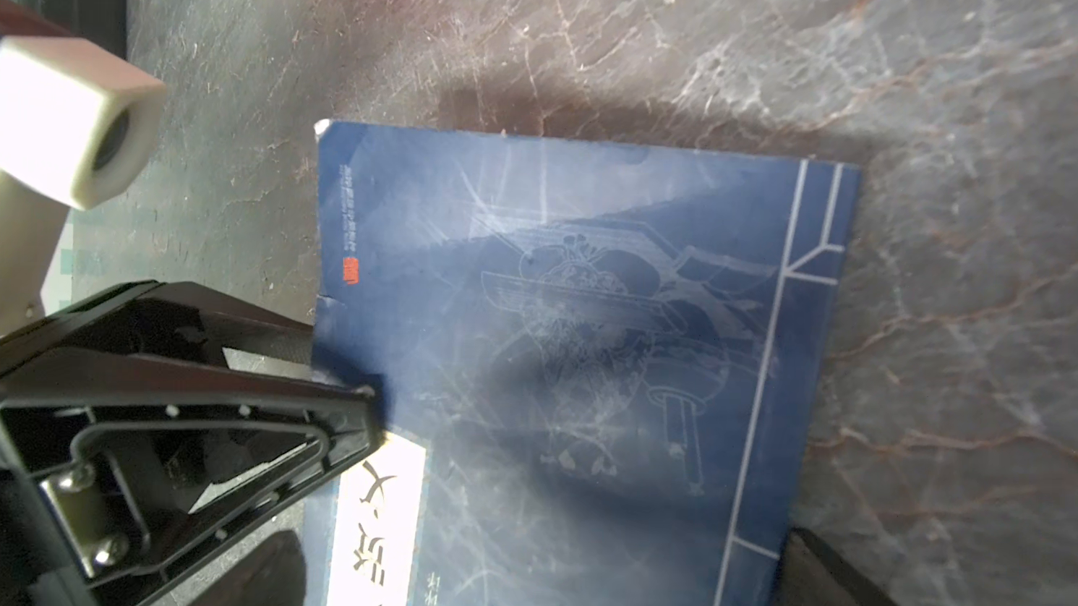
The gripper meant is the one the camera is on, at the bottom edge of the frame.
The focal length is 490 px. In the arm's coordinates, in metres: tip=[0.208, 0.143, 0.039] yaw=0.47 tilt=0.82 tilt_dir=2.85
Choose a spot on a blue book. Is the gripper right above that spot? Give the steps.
Blue book: at (578, 301)
Where the gripper would land: (600, 536)
Error right in the picture ~ -0.004 m
Error up in the picture ~ 0.050 m
Picture right, in the arm's axes = (cos(yaw), sin(yaw)) = (cos(0.47), sin(0.47)) = (0.892, 0.453)
Picture up, in the arm's axes = (-sin(yaw), cos(yaw)) = (-0.453, 0.892)
Move = error right * picture right + error up * picture up = -0.004 * (0.892, 0.453) + 0.050 * (-0.453, 0.892) = (-0.026, 0.043) m
Target = tip + move = (0.208, 0.143) + (-0.026, 0.043) = (0.182, 0.186) m
Distance to move = sqrt((-0.026)**2 + 0.043**2) = 0.050 m
Lined up (within 0.02 m)? 0.050 >= 0.02, so no
